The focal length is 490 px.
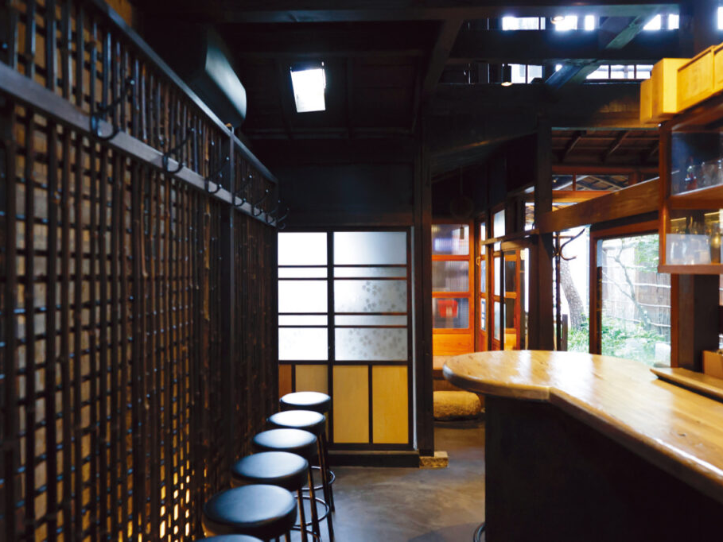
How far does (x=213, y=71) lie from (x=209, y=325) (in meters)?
1.52

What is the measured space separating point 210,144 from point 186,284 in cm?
93

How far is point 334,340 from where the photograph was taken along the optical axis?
17.8 ft

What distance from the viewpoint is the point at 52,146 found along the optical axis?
1415 millimetres

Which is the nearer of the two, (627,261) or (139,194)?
(139,194)

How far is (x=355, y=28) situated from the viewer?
403 centimetres

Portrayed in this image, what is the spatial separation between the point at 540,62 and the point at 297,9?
2400 millimetres

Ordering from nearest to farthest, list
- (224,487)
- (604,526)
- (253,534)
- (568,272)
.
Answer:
(253,534) < (604,526) < (224,487) < (568,272)

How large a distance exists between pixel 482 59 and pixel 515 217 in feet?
7.69

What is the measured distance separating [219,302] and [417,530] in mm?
2375

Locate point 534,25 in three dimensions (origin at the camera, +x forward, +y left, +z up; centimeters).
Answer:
(576, -203, 290)

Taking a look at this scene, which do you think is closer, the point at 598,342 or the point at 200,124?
the point at 200,124

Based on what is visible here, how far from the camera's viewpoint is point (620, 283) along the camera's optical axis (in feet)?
14.5

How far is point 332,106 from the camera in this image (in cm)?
488

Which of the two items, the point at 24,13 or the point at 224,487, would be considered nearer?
the point at 24,13

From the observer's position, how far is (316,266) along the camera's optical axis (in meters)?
5.45

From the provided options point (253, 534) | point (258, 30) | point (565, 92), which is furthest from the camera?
point (565, 92)

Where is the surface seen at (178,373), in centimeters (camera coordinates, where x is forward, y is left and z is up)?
(237, 90, -50)

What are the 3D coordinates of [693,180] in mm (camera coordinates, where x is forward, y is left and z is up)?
(2469, -1668, 454)

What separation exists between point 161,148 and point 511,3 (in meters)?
2.23

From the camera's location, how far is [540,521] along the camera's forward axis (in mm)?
2794

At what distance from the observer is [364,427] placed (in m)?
5.32

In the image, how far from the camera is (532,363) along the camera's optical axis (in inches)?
122
